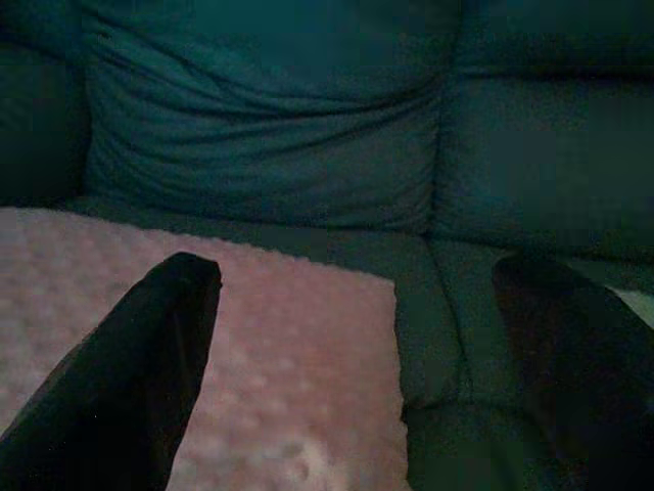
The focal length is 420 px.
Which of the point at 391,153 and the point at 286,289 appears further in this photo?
the point at 391,153

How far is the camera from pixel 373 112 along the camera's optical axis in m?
0.521

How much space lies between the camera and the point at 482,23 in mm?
503

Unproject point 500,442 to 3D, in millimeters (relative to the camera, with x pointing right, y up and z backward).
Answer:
(132, -155, -317)

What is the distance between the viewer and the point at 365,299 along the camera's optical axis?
1.153 ft

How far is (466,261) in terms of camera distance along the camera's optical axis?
52.1 cm

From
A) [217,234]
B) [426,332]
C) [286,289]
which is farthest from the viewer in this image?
[217,234]

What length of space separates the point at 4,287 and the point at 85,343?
0.267 m

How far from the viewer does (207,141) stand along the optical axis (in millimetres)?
507

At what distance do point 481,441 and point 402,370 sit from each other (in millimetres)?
82

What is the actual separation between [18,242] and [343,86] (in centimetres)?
36.6

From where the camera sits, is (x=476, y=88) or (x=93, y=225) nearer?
(x=93, y=225)

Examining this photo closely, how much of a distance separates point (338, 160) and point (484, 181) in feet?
0.631

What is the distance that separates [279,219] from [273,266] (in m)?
0.194

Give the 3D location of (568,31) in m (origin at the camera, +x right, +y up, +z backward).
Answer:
(0.285, 0.247, -0.492)

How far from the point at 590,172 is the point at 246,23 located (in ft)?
1.485

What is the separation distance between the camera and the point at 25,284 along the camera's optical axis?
27.3cm

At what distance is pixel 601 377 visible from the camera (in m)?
0.065

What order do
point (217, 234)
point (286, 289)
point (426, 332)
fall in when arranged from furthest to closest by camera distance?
point (217, 234), point (426, 332), point (286, 289)

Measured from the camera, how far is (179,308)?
0.072 meters

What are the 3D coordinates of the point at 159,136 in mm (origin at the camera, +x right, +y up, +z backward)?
(-205, 126, -507)

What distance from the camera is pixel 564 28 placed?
490mm

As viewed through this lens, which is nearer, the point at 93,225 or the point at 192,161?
the point at 93,225
